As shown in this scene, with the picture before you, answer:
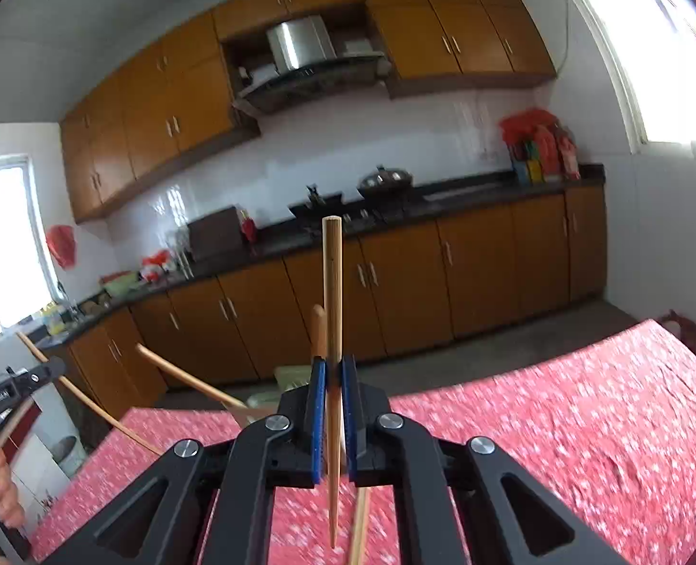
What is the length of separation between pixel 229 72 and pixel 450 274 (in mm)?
1671

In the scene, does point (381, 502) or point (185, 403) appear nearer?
point (381, 502)

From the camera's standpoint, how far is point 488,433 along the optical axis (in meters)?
0.327

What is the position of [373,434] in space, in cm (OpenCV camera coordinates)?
(0.8, 4.3, 7.6)

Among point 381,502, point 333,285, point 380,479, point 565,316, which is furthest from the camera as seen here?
point 565,316

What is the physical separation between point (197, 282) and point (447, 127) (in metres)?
1.801

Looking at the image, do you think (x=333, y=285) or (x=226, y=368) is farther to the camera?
(x=226, y=368)

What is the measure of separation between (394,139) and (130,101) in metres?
1.807

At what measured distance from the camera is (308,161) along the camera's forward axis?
178.1 centimetres

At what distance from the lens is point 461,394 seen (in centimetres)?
41.4

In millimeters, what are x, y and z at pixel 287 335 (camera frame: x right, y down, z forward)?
(-318, 281, 1530)

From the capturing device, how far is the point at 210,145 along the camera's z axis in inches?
59.46

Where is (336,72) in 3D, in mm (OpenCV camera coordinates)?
(-44, -1108, 1268)

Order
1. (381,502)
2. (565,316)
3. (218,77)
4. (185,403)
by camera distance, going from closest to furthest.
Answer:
(381,502), (218,77), (565,316), (185,403)

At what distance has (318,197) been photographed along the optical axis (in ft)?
4.700

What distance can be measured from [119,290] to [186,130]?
1293mm

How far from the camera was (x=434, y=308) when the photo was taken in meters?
1.467

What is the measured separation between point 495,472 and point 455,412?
1.245ft

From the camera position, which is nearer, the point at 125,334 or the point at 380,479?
the point at 380,479

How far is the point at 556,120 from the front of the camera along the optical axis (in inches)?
53.91

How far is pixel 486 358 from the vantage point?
137.0 cm

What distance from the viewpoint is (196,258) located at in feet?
6.252

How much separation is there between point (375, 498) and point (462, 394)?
0.213 metres
